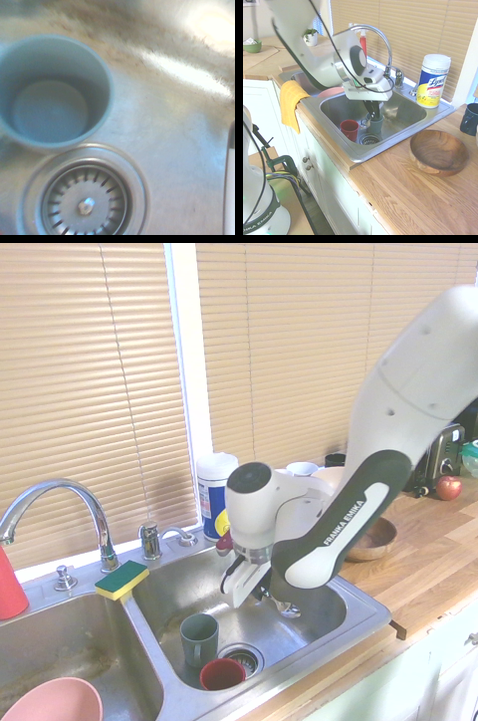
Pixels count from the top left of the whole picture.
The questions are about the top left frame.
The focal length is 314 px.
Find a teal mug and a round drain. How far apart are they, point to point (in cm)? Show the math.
Teal mug: pixel (49, 91), depth: about 32.2 cm
Round drain: pixel (86, 204), depth: about 31.4 cm
Gap in the image plane: about 11.9 cm
Depth gap = 32.2 - 31.4 = 0.8 cm
Straight-line distance = sqrt(gap in the image plane^2 + depth gap^2) = sqrt(11.9^2 + 0.8^2) = 11.9 cm
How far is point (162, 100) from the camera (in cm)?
35.8
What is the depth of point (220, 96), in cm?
38.2
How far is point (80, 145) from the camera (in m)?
0.32
